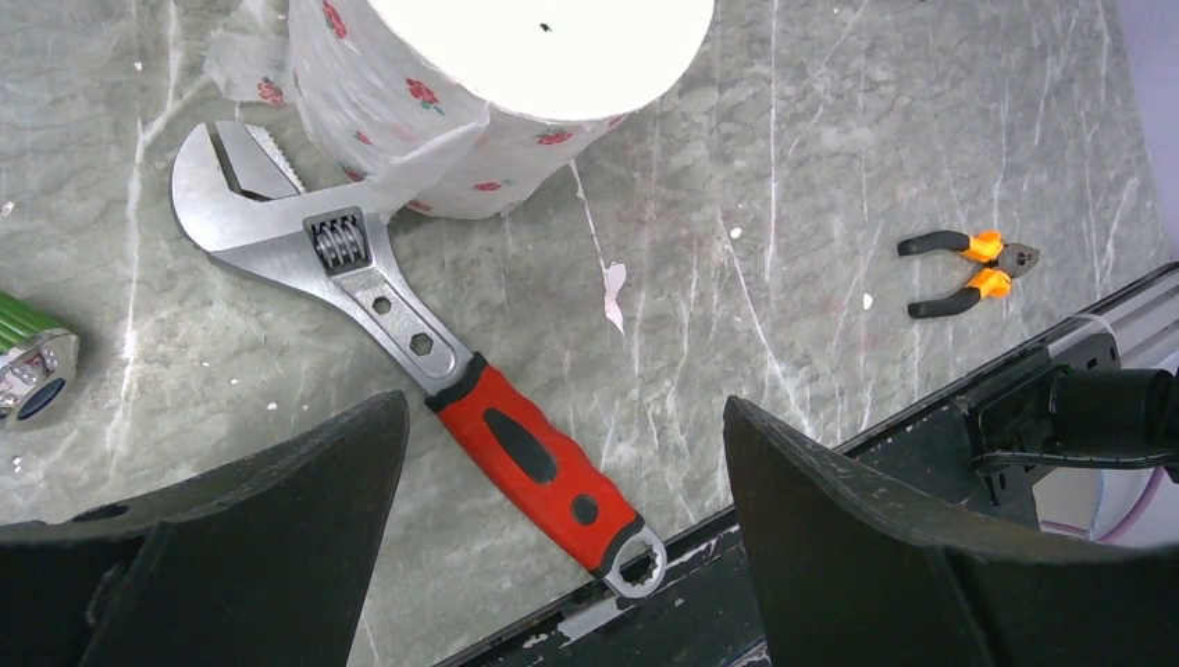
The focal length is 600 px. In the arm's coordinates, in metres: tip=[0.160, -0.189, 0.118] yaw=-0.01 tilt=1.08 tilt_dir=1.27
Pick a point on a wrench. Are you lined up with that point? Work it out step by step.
Wrench: at (305, 242)
Where the gripper would land if it went straight down: (453, 406)
Gap right in the image ≈ -0.057 m
Gap up in the image ≈ 0.056 m
Image right, in the arm's axes = (cos(yaw), sin(yaw)) = (cos(-0.01), sin(-0.01)) = (1.000, -0.010)
Image up, in the arm's axes = (-sin(yaw), cos(yaw)) = (0.010, 1.000)
Move = gap right * image right + gap up * image up = -0.057 * (1.000, -0.010) + 0.056 * (0.010, 1.000) = (-0.056, 0.057) m
New position = tip + move = (0.160, -0.189) + (-0.056, 0.057) = (0.104, -0.132) m
Length of the move = sqrt((-0.056)^2 + 0.057^2) = 0.080 m
Lined up (within 0.02 m)? 0.080 >= 0.02, so no
